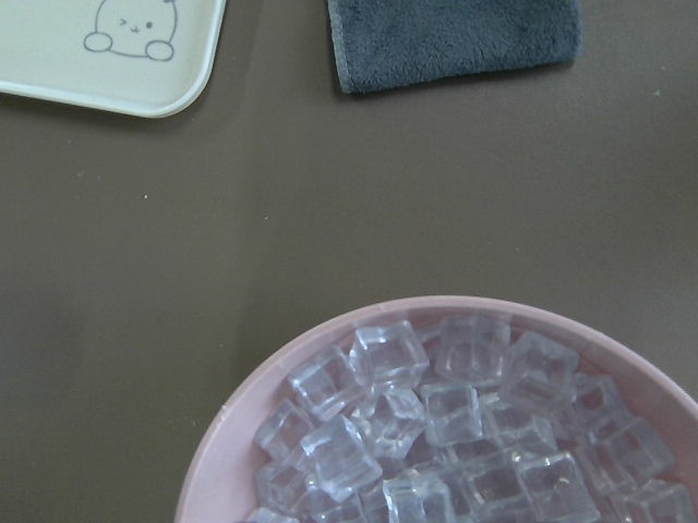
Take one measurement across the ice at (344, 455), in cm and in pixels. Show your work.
Physical size: about 2.4 cm
Edge pixels: (316, 473), (364, 443)
Size in pixels = sqrt((364 - 316)^2 + (473 - 443)^2) = 57 px
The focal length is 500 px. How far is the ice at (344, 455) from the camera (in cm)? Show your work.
Distance = focal length * physical size / size in pixels = 500 * 2.4 / 57 = 21.1 cm
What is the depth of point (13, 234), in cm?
31.2
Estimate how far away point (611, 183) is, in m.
0.253
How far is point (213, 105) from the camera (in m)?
0.291
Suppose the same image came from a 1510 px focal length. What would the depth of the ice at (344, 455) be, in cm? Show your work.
Distance = focal length * physical size / size in pixels = 1510 * 2.4 / 57 = 63.6 cm
